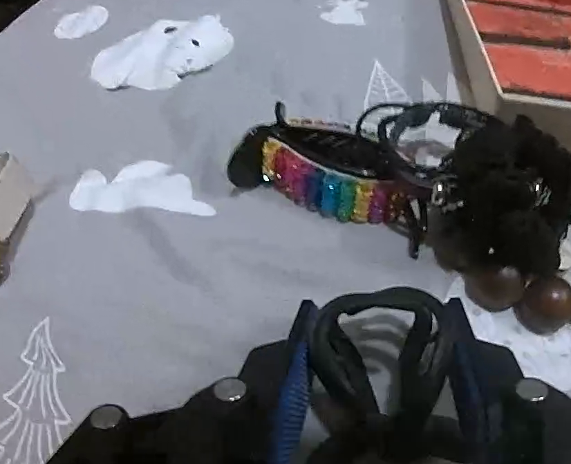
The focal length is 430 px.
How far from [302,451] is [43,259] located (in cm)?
13.5

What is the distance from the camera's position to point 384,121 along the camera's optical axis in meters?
0.16

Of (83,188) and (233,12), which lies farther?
(233,12)

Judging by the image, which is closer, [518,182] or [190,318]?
[518,182]

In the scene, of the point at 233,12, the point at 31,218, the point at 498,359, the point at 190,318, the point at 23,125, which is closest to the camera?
the point at 498,359

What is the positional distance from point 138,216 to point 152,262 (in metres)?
0.03

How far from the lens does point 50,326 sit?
147 millimetres

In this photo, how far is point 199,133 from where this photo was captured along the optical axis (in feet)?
0.68

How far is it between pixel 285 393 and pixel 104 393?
0.08m

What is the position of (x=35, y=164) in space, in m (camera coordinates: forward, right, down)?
(0.211, -0.145, -0.034)

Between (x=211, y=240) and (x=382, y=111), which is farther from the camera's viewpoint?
(x=382, y=111)

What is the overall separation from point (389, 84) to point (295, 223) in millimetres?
111

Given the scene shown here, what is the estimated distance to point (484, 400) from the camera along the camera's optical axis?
72 millimetres

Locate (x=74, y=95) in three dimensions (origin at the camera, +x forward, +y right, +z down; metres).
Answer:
(0.250, -0.146, -0.086)

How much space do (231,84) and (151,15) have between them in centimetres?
15.3

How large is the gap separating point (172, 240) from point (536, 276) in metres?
0.14

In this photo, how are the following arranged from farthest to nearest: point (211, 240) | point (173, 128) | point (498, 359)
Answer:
point (173, 128), point (211, 240), point (498, 359)

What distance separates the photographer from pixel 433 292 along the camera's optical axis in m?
0.14

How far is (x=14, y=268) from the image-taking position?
16.8 cm

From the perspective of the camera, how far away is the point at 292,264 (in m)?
0.15

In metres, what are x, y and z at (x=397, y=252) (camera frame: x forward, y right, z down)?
(0.153, 0.041, 0.008)

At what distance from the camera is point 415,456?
0.10 metres

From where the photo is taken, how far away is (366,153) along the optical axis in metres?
0.16
